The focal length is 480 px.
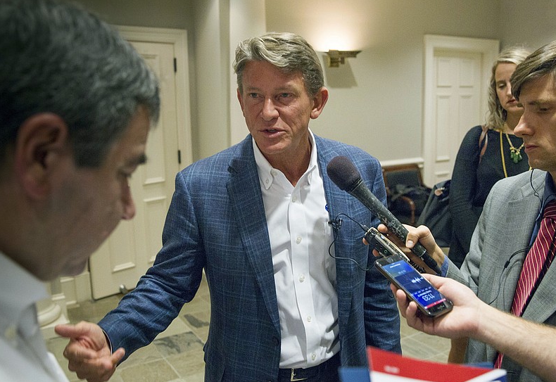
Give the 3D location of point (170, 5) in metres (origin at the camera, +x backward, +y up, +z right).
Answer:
(-4.19, 1.62, -0.94)

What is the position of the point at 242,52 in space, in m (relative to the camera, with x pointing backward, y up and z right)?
(-1.40, 0.41, -0.10)

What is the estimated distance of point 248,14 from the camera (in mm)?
3982

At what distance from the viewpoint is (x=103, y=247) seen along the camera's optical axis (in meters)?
4.07

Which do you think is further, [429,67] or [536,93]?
[429,67]

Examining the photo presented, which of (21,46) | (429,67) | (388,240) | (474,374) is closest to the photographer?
(21,46)

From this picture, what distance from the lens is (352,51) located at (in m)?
5.07

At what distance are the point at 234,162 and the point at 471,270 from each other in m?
0.79

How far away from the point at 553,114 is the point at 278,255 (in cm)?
83

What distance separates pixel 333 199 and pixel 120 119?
92 cm

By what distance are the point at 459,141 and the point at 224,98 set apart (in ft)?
12.3

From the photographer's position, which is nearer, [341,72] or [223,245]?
[223,245]

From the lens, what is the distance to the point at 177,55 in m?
4.27

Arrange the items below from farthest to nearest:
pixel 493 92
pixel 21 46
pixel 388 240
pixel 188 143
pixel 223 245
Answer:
pixel 188 143
pixel 493 92
pixel 223 245
pixel 388 240
pixel 21 46

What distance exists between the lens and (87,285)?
4.06 m

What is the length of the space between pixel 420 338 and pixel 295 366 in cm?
243

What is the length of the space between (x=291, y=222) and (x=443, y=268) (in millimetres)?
446

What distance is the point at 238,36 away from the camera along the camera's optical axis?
3.94 meters

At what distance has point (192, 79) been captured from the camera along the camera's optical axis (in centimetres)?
441

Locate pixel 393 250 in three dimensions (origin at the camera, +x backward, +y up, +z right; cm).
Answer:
(-109, -14, 26)

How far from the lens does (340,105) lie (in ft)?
17.1

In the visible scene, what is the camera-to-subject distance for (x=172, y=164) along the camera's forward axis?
442cm

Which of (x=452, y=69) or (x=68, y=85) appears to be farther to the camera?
(x=452, y=69)
